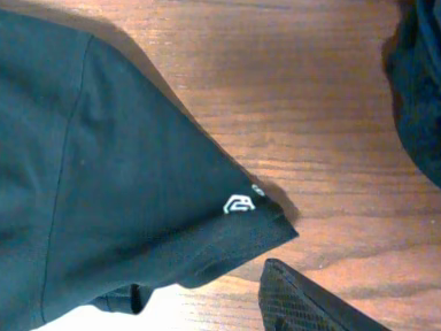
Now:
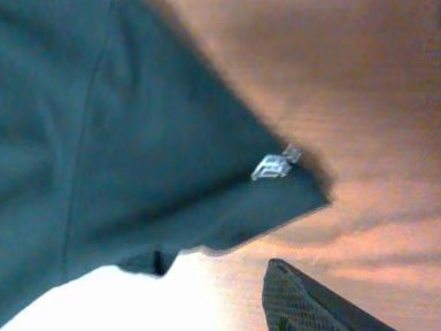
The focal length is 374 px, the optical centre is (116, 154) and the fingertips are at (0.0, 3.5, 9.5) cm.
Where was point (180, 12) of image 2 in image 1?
[151, 59]
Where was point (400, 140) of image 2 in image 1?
[354, 179]
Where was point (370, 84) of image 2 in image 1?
[324, 128]
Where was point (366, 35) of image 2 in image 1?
[319, 83]
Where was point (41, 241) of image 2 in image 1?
[21, 280]
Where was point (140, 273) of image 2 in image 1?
[116, 311]
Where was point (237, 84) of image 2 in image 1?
[204, 126]
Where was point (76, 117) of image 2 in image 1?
[55, 158]
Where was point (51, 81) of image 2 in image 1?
[29, 123]
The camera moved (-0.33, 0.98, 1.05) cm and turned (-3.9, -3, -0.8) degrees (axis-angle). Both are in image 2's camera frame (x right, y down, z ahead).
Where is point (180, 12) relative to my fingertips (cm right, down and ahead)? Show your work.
Match in image 1: (151, 59)
Lens distortion: small, but the point shifts too little to triangulate reliably
Depth by eye ~ 23.6 cm
Right of the camera = (x - centre x) * depth / focal length = (180 - 116) * 23.6 / 374 = 4.0 cm
Down from the camera = (y - centre y) * depth / focal length = (12 - 154) * 23.6 / 374 = -9.0 cm
Offset = (right, down, depth) - fingertips = (4.0, -9.0, 23.6) - (0.0, 3.5, 9.5) = (4.0, -12.5, 14.1) cm
Between the fingers? no
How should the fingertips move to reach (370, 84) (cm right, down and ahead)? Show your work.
Match in image 1: (324, 128)
Lens distortion: small
Corrected for the turn = (324, 128) rotated by (3.9, 3, 0.8) degrees = (353, 104)
Disparity in y = 104 - 84 = 20 px
Pixels from centre = 104 - 154 = -50 px
Depth = (focal length * move down - pixels from centre * move ahead) / disparity = (374 * 0.98 - (-50) * 1.05) / 20 = (366.52 - (-52.5)) / 20 = 419.02 / 20 = 21.0 cm
Right of the camera ~ 14.4 cm
Down from the camera ~ -4.0 cm
Offset = (right, down, depth) - fingertips = (14.4, -4.0, 21.0) - (0.0, 3.5, 9.5) = (14.4, -7.5, 11.5) cm
Between the fingers? no
